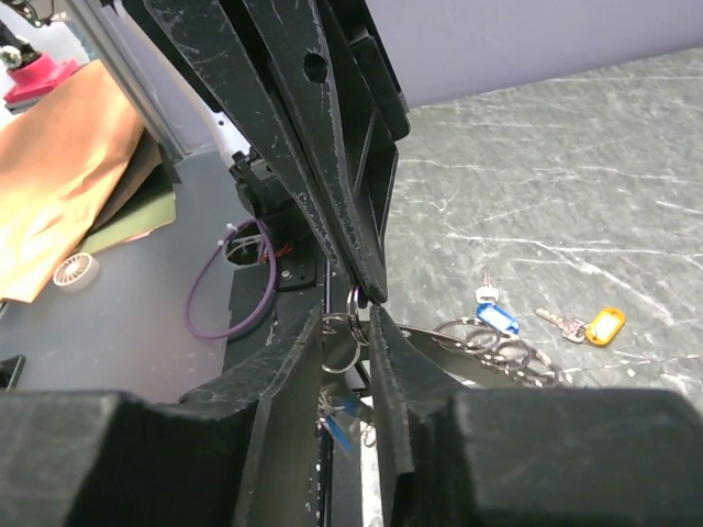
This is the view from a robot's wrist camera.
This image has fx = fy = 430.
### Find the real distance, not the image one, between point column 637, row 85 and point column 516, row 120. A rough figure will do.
Somewhere around 7 in.

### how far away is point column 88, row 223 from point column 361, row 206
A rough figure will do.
That's roughly 28 in.

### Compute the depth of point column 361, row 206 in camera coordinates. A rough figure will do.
The camera is 6 in from point column 361, row 206.

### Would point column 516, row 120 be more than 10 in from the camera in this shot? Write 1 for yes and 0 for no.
1

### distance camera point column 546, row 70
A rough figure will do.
About 29 in from the camera.

